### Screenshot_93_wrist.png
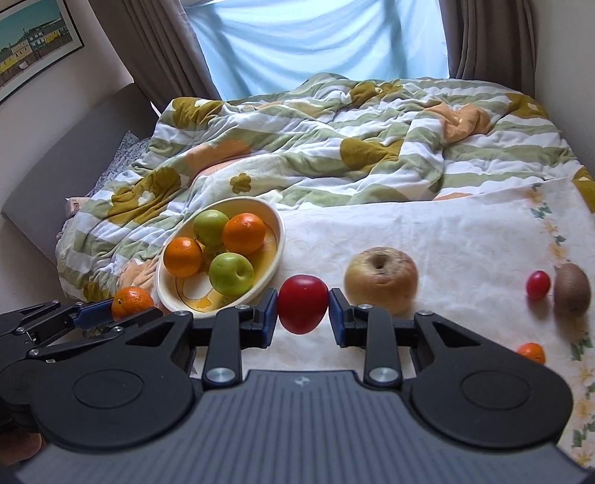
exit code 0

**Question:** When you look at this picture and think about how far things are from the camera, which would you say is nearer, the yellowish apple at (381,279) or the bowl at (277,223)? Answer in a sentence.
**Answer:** The closer one is the yellowish apple.

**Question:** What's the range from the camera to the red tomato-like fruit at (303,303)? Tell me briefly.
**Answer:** Around 12.7 cm.

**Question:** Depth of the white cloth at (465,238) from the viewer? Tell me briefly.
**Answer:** 28.6 cm.

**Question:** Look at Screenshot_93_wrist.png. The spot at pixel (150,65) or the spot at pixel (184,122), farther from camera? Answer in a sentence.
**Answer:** The spot at pixel (150,65), it's more distant.

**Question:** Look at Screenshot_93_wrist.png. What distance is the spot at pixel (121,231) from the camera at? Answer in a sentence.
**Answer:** It's about 79.9 cm away.

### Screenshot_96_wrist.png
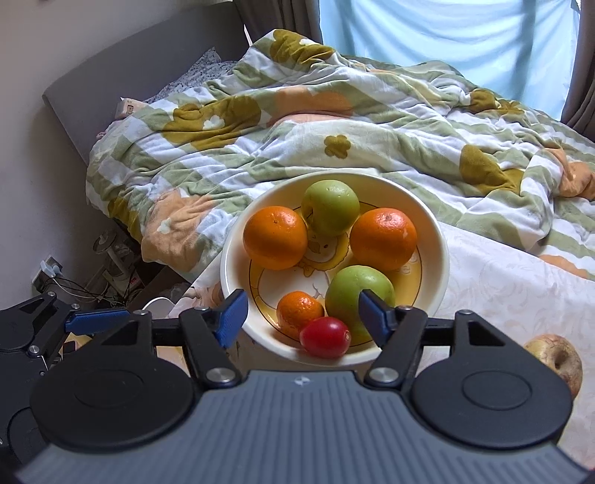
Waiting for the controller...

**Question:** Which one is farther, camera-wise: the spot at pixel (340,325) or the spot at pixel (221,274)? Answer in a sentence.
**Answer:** The spot at pixel (221,274) is more distant.

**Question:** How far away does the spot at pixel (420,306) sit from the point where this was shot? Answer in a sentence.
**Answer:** I'd say 19.3 cm.

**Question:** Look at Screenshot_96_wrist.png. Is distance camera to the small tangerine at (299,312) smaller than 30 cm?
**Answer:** yes

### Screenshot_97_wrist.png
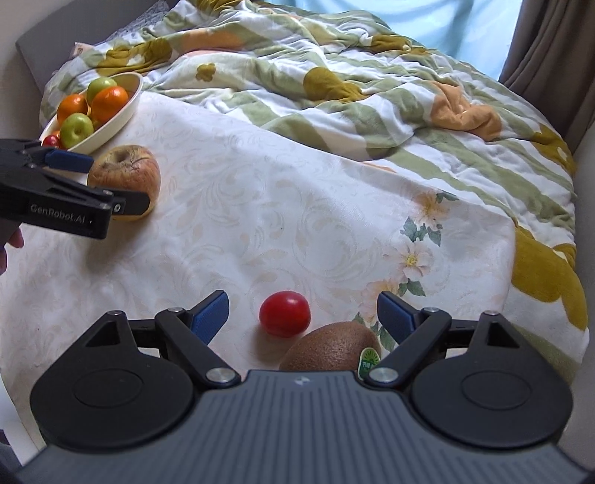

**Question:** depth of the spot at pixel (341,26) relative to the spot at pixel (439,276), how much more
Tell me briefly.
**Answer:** About 61.7 cm further away.

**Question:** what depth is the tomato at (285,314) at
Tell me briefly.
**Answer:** About 16.0 cm from the camera.

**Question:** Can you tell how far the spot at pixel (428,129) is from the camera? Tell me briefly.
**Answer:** Maybe 55.9 cm.

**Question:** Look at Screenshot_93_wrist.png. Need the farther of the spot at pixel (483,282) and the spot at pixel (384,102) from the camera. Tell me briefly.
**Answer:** The spot at pixel (384,102), I'd say.

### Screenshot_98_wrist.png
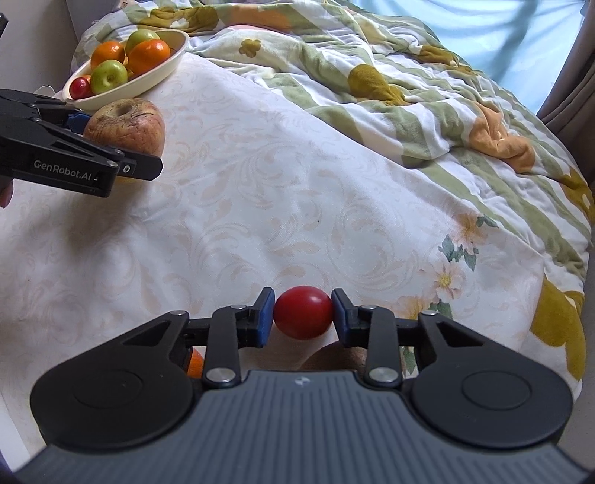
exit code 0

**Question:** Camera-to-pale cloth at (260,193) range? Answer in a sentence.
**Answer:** It's about 20.5 cm away.

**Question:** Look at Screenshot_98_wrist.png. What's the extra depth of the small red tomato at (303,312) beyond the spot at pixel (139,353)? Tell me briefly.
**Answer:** Something like 6.5 cm.

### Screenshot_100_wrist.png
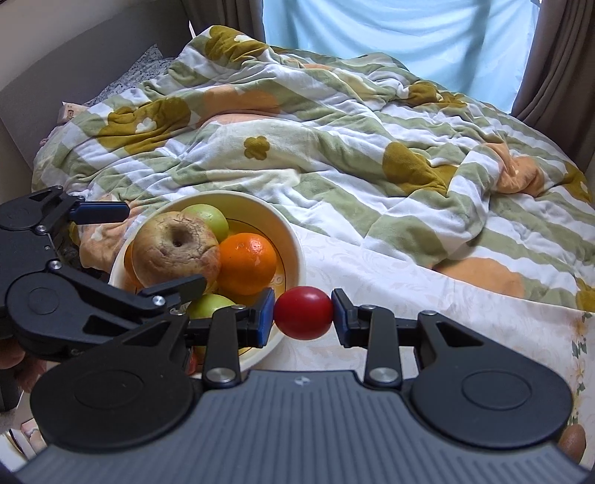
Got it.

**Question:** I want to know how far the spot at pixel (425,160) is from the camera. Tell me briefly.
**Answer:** Roughly 61.8 cm.

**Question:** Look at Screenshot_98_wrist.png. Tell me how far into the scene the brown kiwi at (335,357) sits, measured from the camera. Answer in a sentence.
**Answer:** The camera is 11.9 cm from the brown kiwi at (335,357).

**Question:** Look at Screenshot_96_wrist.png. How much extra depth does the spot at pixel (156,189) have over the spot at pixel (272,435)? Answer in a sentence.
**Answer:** It's 63.5 cm farther away.

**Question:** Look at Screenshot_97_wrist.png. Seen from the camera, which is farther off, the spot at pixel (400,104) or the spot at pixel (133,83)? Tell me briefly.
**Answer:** the spot at pixel (400,104)

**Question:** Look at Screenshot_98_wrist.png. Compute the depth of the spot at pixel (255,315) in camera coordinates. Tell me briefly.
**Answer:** Roughly 10.4 cm from the viewpoint.

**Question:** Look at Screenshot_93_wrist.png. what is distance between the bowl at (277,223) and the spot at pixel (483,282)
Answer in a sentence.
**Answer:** That's roughly 25.4 cm.

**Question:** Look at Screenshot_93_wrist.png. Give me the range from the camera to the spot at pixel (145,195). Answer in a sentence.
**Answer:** Its depth is about 89.3 cm.

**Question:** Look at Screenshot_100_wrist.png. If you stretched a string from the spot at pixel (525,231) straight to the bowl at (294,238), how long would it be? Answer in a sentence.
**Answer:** It's about 60.0 cm.

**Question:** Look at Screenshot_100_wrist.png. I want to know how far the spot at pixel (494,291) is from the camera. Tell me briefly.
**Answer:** 37.0 cm.

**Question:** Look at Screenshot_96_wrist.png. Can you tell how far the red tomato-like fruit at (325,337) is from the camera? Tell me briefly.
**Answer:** Estimated at 16.5 cm.

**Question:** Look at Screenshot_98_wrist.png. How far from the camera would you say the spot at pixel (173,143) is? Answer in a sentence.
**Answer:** The depth is 22.7 cm.

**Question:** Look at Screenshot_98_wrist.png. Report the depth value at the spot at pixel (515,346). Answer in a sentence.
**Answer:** That's 14.2 cm.

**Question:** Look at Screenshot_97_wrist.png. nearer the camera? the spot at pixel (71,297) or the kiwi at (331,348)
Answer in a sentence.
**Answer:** It's the kiwi at (331,348).

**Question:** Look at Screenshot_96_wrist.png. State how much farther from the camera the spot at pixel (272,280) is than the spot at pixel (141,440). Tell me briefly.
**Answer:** 21.3 cm behind.

